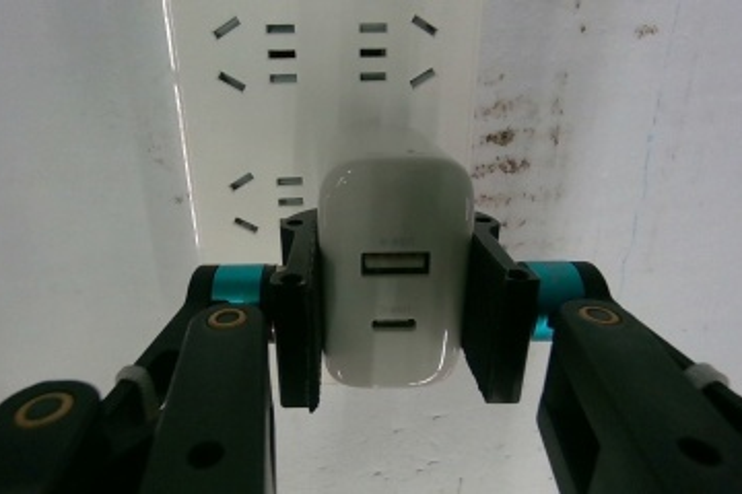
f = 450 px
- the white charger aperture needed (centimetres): 3.1
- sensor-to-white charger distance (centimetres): 9.1
